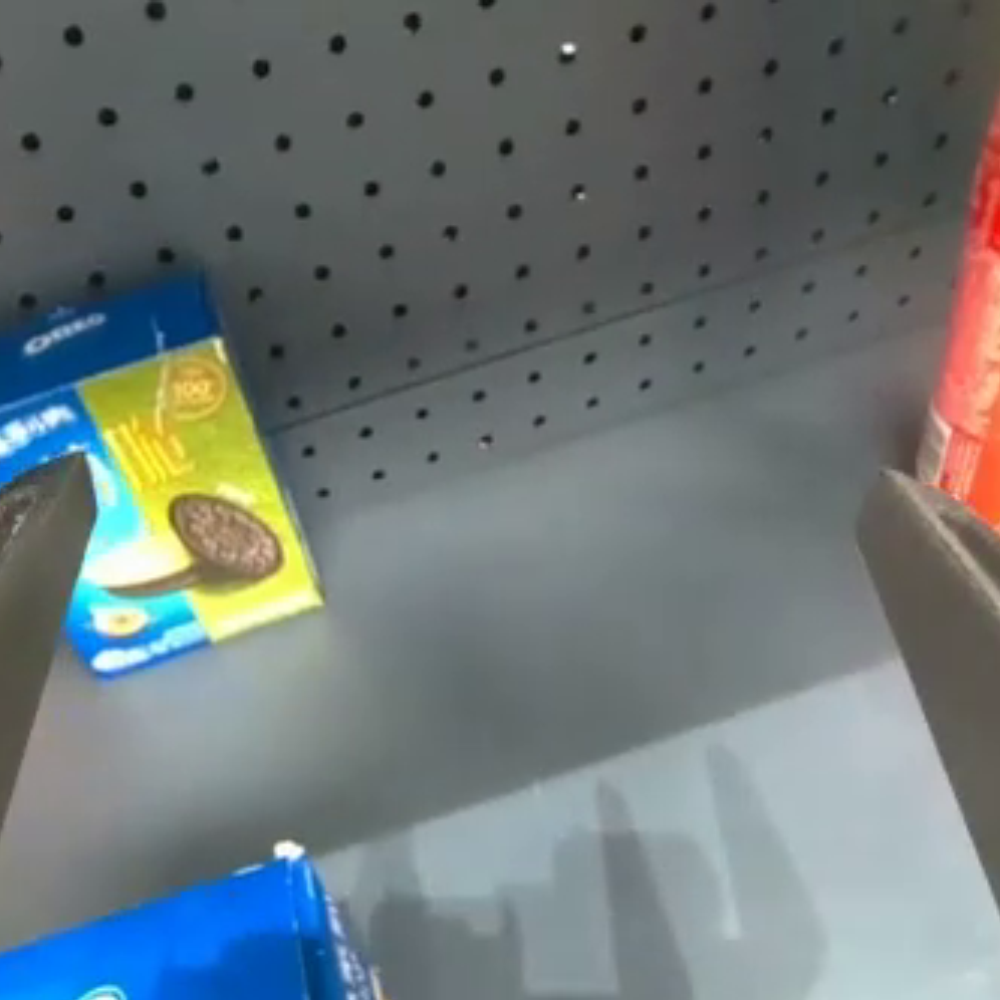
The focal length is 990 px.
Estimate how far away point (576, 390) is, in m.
0.427
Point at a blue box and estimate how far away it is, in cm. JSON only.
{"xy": [106, 381], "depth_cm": 31.1}
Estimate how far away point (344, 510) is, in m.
0.442
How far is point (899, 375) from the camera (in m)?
0.445
